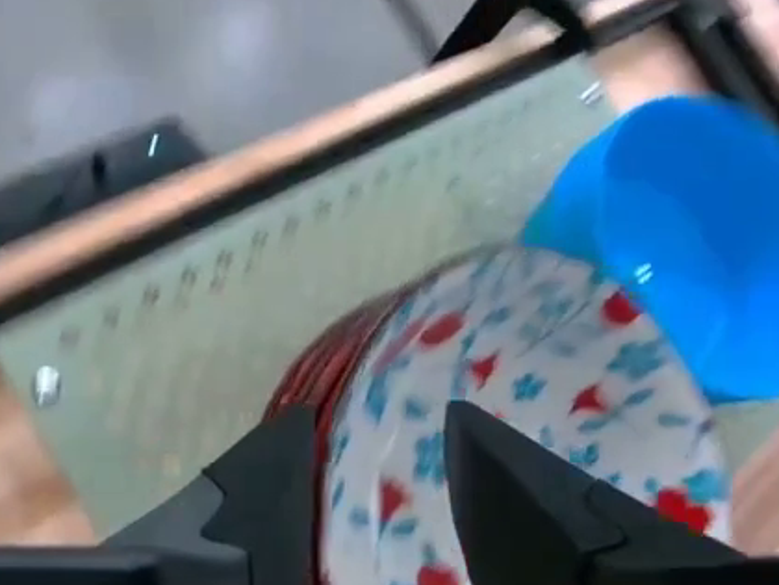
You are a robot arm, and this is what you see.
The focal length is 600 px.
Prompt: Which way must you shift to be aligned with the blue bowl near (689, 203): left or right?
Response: Right.

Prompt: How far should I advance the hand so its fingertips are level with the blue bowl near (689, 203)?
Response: Approximately 0.190 m.

